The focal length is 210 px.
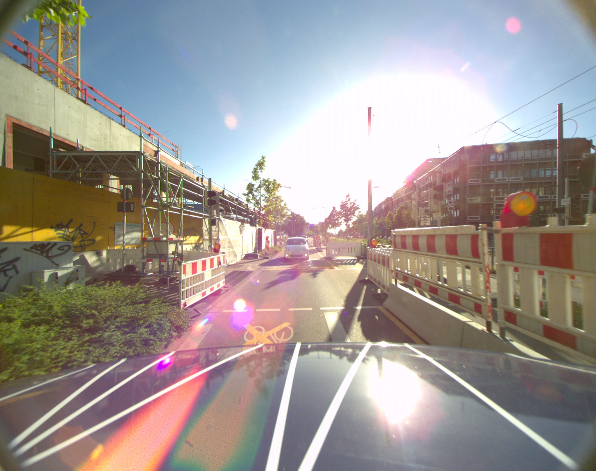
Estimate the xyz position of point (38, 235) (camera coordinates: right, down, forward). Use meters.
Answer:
(-6.65, -0.06, 5.33)

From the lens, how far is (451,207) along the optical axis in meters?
49.0

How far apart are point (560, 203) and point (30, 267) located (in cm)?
2031

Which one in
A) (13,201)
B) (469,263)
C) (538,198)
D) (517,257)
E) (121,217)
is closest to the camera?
(517,257)

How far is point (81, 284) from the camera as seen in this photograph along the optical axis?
150 inches

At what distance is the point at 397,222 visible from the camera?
200 ft

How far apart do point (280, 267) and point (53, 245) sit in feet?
26.8

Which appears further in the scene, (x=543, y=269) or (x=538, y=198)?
(x=538, y=198)

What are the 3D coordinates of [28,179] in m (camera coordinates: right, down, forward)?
(-6.58, -1.41, 5.08)

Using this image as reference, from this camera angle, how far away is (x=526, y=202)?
44718 millimetres

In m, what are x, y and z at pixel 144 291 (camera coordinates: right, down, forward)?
(-4.50, 1.56, 6.11)

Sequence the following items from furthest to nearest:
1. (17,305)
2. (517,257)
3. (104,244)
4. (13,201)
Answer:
(104,244)
(13,201)
(17,305)
(517,257)

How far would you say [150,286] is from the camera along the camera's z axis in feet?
22.3

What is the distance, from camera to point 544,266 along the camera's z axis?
1549 mm

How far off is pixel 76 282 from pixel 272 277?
578 cm

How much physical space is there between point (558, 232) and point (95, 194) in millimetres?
24100

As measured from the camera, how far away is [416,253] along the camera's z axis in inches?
129

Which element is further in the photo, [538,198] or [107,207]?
[538,198]

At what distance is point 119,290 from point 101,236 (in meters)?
2.17

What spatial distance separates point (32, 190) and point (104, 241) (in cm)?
229

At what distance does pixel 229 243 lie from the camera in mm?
11037

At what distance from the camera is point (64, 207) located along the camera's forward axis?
19.2 ft

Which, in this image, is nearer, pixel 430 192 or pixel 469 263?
pixel 469 263
